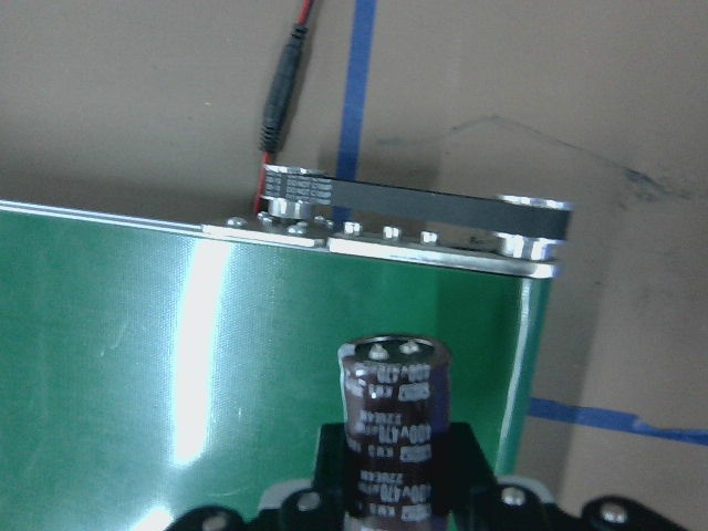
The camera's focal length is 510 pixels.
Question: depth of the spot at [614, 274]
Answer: around 236 millimeters

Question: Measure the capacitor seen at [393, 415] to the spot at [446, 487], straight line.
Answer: around 21 millimeters

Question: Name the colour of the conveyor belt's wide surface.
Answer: Green

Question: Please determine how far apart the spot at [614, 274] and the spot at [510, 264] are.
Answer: around 90 millimeters

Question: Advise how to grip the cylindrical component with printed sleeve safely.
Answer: Gently around its sides, avoiding the terminals

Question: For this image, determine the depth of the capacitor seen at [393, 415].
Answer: around 129 millimeters

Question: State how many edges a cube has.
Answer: Twelve

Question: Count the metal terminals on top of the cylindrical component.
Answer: Two

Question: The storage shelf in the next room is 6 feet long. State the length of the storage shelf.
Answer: 6 feet

